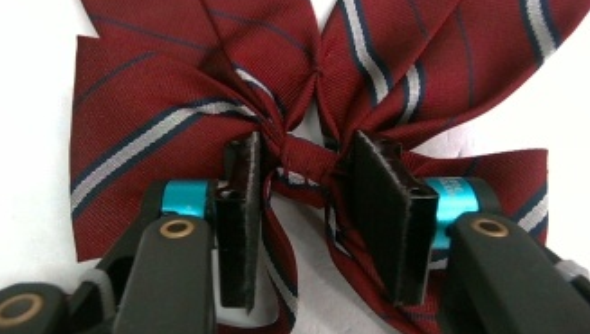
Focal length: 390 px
Question: Which of point [269, 331] and point [480, 89] is the camera farther from?
Answer: point [480, 89]

Question: what depth is point [571, 17] at
In centimeters, please. Digits only.
Answer: 11.7

Question: Point [174, 85] — depth (centimeters)? Digits only.
Answer: 9.1

Question: Range to point [302, 222] (centimeters)? Digits only.
Answer: 9.8

Question: Distance of point [399, 251] from the lens (centimeters)? Digits only.
Answer: 7.5

